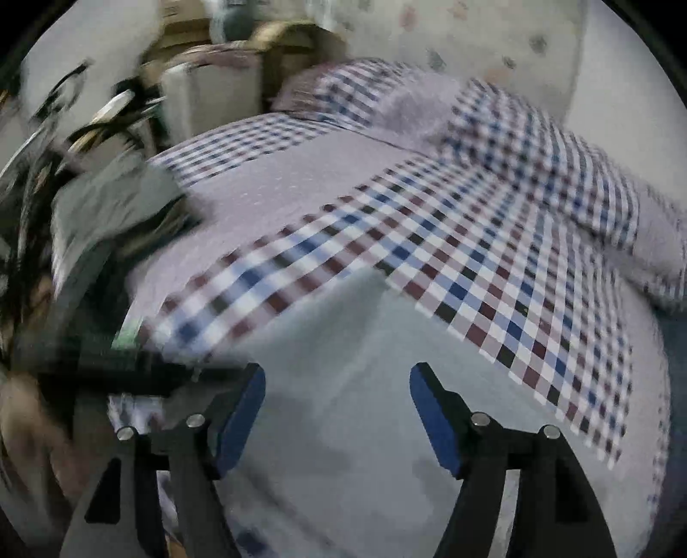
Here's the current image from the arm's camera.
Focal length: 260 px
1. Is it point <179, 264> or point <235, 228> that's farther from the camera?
point <235, 228>
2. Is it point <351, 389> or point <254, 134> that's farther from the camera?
point <254, 134>
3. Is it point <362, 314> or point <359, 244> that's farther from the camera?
point <359, 244>
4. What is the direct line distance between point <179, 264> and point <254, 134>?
498 millimetres
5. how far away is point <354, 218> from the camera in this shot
413 millimetres
